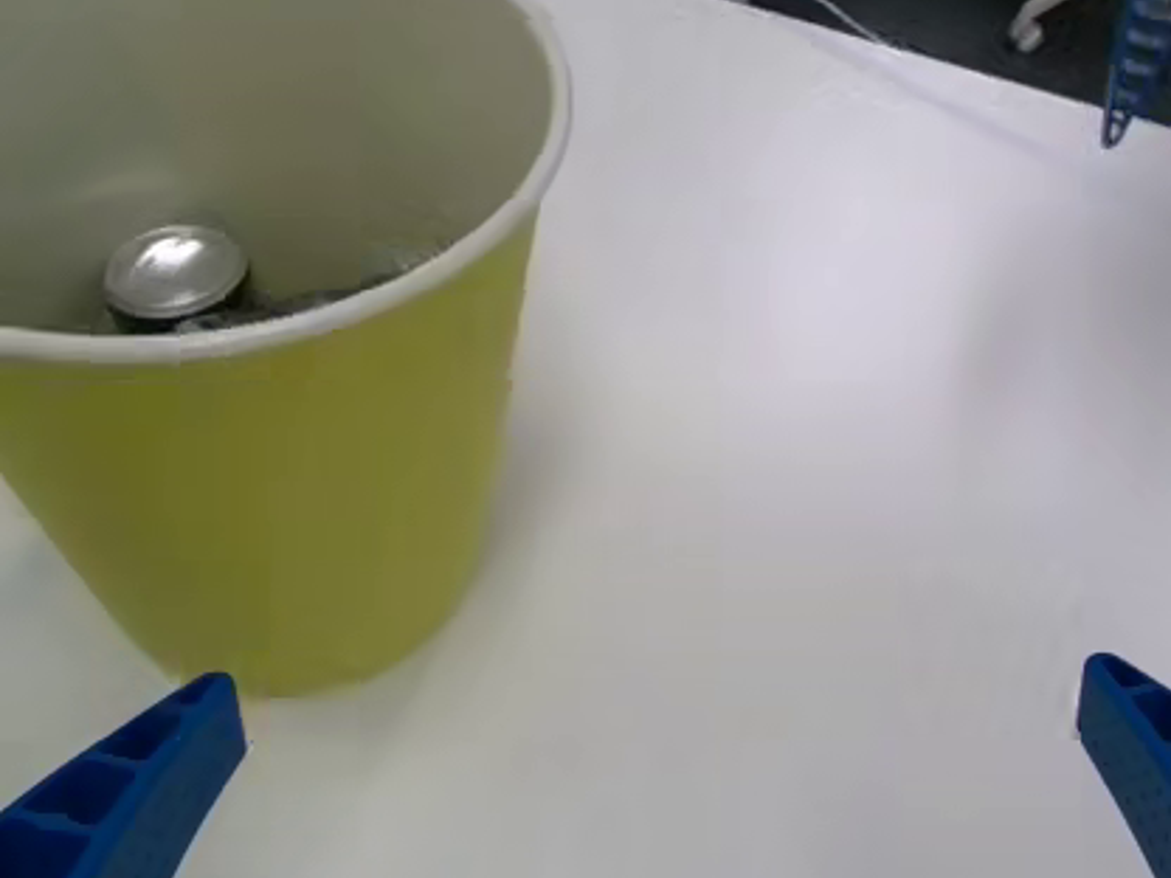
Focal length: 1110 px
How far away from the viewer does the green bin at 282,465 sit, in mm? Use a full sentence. The camera is separated from the green bin at 282,465 by 289 mm.
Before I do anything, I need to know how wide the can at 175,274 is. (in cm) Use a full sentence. The estimated width of the can at 175,274 is 5.0 cm.
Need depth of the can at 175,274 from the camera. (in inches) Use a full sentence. In camera coordinates, the can at 175,274 has a depth of 16.1 in.
